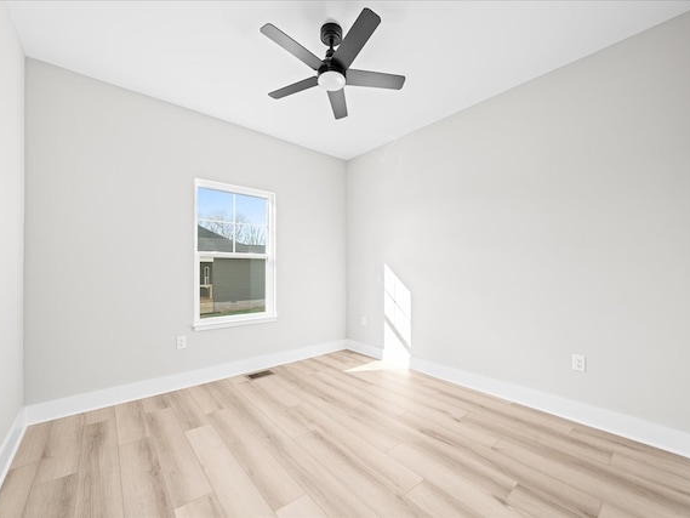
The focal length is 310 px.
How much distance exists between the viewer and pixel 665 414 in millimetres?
1893

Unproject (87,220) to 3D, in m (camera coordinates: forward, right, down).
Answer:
(2.62, -2.12, -0.32)

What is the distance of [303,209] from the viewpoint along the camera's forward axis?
4.06 meters

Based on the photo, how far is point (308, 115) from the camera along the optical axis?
3.24 metres

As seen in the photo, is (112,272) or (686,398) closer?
(686,398)

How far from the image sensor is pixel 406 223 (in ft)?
11.9

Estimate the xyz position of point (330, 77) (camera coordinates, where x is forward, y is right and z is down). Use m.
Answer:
(2.06, -0.09, -1.22)

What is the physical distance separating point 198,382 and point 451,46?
3.67 metres

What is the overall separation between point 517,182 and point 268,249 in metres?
2.77

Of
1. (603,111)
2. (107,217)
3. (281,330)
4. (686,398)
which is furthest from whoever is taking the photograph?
(281,330)

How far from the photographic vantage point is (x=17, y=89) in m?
2.18

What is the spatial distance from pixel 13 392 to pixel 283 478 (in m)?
1.92

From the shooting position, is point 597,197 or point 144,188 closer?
point 597,197

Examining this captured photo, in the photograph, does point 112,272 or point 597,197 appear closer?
point 597,197

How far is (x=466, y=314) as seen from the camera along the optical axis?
2982 mm

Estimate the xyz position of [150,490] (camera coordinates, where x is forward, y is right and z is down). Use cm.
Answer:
(165, -102, 122)

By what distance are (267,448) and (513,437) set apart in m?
1.66

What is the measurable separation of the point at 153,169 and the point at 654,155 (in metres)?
3.95

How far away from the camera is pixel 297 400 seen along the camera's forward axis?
270 centimetres

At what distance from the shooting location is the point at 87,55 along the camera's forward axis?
238 centimetres

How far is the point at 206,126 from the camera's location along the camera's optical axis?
3247 mm

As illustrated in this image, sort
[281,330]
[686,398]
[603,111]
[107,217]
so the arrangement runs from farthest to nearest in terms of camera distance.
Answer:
[281,330] → [107,217] → [603,111] → [686,398]

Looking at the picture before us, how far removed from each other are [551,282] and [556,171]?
885 millimetres
